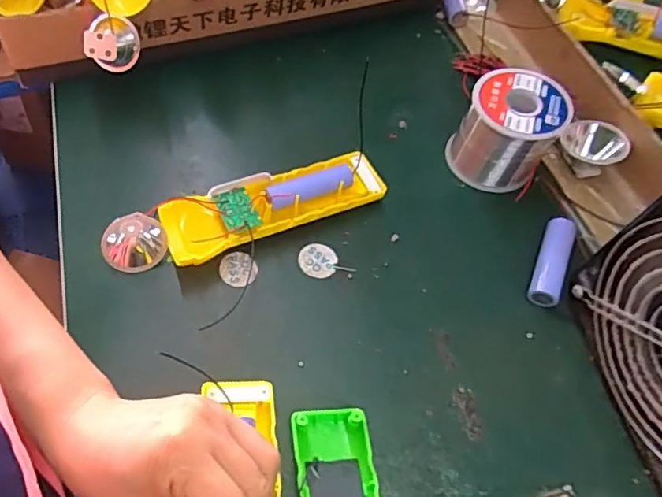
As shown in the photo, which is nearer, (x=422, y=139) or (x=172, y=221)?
(x=172, y=221)

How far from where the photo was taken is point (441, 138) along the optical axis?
0.47m

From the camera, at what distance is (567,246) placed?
1.372 ft

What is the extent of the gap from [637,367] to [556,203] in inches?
5.63

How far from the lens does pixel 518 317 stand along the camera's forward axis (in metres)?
0.40

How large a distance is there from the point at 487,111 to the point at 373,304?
15.7 cm

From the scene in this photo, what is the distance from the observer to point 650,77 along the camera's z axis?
507mm

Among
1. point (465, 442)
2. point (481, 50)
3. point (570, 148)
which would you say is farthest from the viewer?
point (481, 50)

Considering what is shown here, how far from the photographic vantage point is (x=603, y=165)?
1.458ft

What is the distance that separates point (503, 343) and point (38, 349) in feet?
0.94

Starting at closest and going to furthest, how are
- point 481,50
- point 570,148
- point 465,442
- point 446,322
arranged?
point 465,442, point 446,322, point 570,148, point 481,50

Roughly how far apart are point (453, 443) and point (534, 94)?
0.808 feet

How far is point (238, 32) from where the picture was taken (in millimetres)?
481

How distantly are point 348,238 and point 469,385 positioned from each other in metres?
0.12

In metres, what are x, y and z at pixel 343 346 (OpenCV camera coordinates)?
(0.005, 0.063, 0.368)

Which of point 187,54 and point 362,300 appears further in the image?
point 187,54

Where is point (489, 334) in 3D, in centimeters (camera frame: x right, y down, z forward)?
(9.9, 5.5, 38.6)

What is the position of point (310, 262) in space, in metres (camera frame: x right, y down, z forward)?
(-0.017, 0.009, 0.395)

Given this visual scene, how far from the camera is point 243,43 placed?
19.27 inches

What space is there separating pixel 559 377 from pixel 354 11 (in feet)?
1.16

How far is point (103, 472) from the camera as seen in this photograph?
0.784ft

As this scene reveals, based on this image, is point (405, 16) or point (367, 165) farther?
point (405, 16)

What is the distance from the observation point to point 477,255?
416 mm
